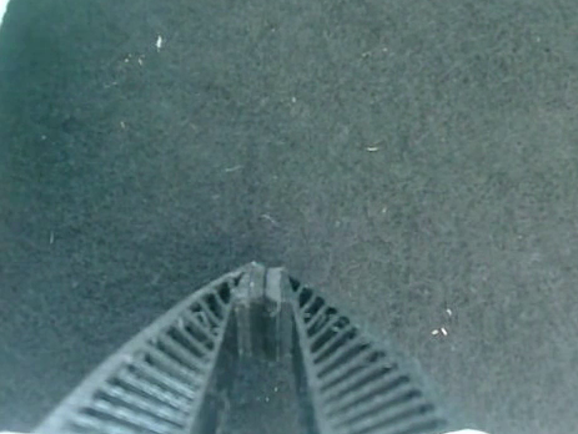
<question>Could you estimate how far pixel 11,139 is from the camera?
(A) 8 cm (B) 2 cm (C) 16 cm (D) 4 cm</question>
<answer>C</answer>
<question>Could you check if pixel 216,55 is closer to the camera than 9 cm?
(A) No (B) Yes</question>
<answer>A</answer>
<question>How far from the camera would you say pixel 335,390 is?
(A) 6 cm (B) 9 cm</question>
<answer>B</answer>
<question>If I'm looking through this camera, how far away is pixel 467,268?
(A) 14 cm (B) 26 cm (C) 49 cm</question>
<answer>A</answer>
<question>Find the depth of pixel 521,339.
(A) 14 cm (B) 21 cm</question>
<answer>A</answer>
